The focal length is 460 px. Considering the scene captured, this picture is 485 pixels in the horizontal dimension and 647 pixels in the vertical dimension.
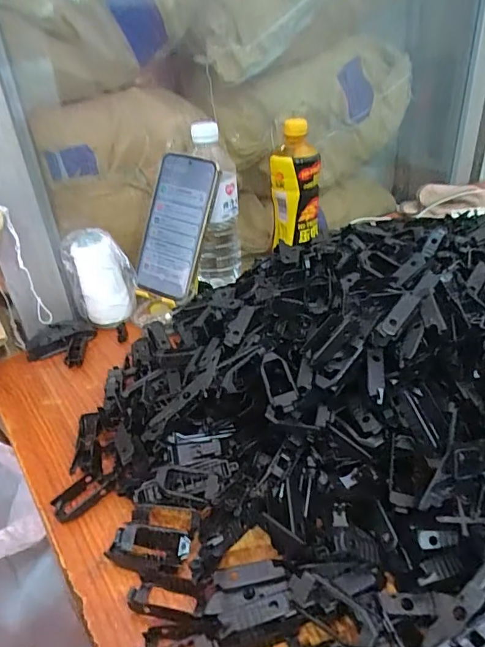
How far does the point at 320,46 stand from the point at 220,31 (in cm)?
18.4

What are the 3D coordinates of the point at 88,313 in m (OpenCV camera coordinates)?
(-0.188, -0.012, 0.560)

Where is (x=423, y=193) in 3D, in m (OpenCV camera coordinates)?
(0.323, -0.231, 0.820)

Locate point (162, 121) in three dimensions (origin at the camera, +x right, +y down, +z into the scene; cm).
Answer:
(-10.7, -27.0, 61.5)

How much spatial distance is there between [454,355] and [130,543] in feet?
0.874

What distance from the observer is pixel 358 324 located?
13.83 inches

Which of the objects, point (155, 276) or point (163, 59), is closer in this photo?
point (155, 276)

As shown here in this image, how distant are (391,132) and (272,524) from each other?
848 mm

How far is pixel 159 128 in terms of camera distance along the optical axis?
612 millimetres

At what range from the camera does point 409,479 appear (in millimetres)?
332

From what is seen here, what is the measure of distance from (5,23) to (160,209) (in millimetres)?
233

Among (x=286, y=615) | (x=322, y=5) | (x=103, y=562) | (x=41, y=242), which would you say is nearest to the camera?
(x=286, y=615)

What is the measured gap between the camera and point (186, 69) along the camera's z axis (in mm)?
748

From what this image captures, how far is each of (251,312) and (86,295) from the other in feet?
0.796

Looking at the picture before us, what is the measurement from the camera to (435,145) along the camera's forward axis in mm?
1057

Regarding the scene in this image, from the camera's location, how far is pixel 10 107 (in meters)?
0.453

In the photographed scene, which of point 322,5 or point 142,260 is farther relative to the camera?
point 322,5

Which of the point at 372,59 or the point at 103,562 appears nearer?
the point at 103,562

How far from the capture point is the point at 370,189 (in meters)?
0.963

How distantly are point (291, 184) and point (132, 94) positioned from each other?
249 millimetres

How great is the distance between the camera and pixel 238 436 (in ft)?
1.168

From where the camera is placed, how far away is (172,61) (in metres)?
0.708

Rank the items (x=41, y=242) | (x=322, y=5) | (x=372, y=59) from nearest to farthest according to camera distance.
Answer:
(x=41, y=242)
(x=322, y=5)
(x=372, y=59)
